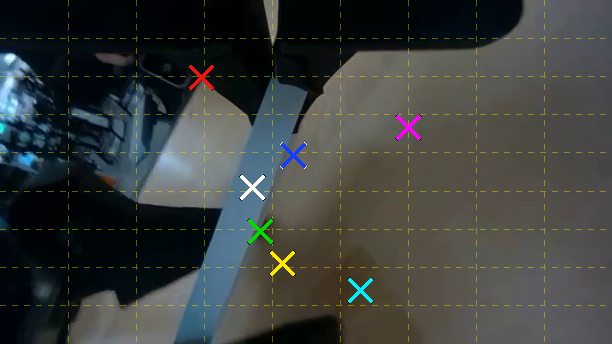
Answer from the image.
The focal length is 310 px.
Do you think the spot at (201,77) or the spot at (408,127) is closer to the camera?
The spot at (201,77).

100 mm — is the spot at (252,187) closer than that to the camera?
Yep.

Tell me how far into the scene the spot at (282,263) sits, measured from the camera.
Approximately 134 mm.

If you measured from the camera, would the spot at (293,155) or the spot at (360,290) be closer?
The spot at (360,290).

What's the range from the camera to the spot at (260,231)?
Approximately 152 mm.

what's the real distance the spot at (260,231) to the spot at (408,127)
Approximately 86 mm.

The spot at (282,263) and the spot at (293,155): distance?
Approximately 50 mm.

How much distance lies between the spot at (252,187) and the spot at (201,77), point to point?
Approximately 29 mm.

